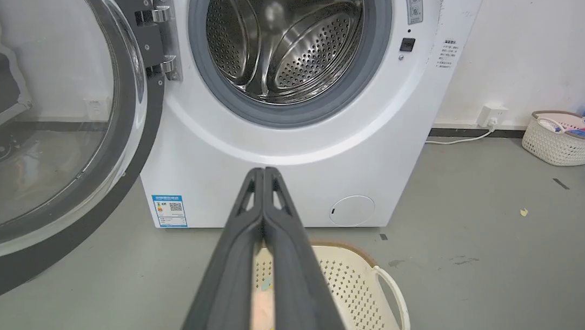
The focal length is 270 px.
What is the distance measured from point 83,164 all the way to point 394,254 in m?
0.697

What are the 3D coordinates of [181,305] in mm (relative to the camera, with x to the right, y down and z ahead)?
(-229, 292, 528)

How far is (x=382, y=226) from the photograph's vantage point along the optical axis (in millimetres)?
732

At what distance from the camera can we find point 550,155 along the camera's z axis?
111.9 centimetres

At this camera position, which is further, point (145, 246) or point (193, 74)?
point (145, 246)

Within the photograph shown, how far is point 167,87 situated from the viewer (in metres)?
0.455

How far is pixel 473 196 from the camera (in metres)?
0.921

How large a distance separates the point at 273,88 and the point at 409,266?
0.644 meters

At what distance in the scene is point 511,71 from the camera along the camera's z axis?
109.2cm

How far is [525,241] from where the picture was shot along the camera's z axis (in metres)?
0.780

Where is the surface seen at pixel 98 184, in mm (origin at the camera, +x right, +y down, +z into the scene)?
(-222, 23, 281)

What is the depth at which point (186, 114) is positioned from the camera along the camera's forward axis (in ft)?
1.606

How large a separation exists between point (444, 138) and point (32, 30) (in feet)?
4.491

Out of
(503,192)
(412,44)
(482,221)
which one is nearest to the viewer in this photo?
(412,44)

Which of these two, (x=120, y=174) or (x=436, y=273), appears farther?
(x=436, y=273)

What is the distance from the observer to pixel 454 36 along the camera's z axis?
45.1 cm

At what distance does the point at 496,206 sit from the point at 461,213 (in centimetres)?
14.5

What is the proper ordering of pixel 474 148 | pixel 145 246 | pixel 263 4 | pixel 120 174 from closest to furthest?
pixel 120 174, pixel 145 246, pixel 263 4, pixel 474 148

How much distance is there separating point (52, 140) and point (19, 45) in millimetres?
107

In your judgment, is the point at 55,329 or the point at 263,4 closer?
the point at 55,329

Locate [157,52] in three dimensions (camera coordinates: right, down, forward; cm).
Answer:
(-20.3, -16.8, 37.4)

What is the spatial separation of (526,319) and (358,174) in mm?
481

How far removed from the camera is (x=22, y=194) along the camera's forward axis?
0.857 feet
